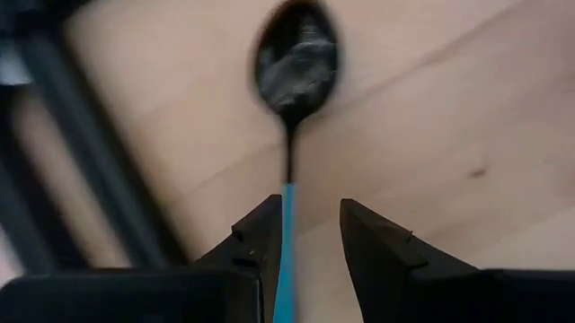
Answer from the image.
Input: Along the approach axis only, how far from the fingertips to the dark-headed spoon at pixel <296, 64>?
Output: Approximately 4.1 centimetres.
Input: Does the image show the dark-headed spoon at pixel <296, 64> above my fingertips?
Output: Yes.
